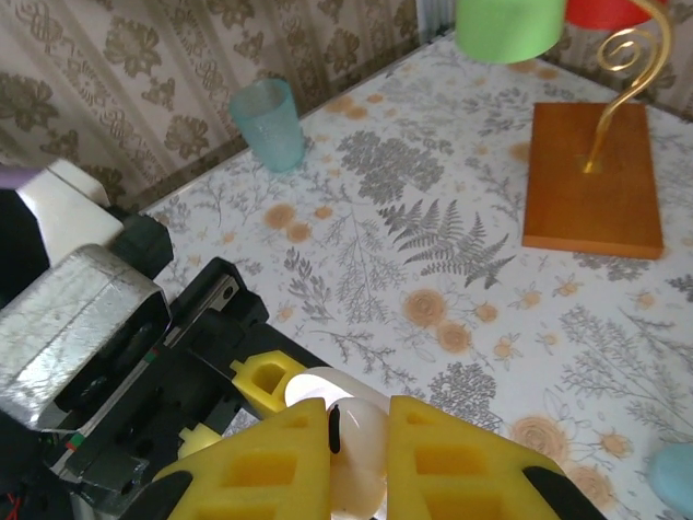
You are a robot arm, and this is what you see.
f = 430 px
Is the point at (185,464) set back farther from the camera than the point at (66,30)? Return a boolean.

false

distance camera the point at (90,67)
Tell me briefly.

Its depth is about 20.3 inches.

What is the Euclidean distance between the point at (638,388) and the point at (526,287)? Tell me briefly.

Around 4.7 inches, point to point.

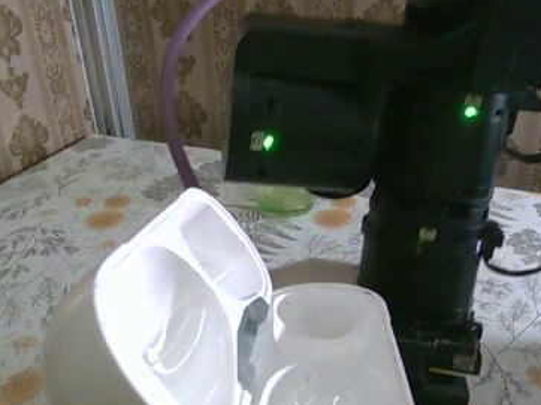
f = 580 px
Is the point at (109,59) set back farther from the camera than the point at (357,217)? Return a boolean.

true

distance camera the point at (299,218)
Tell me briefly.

Its depth is about 24.1 inches.

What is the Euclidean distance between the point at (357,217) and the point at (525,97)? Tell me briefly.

Around 14.6 inches, point to point.

